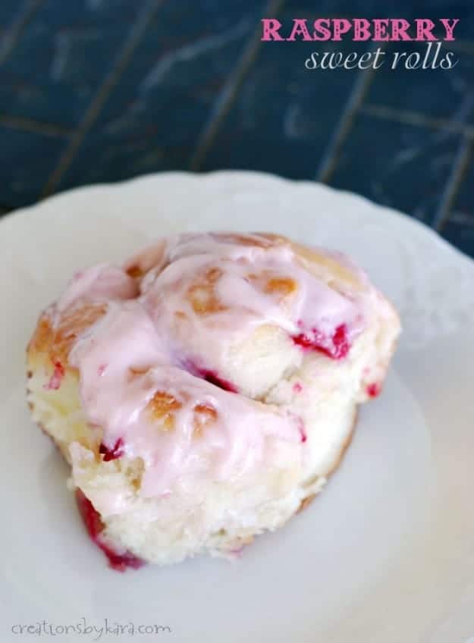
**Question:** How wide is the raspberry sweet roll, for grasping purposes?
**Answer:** 0.088 meters

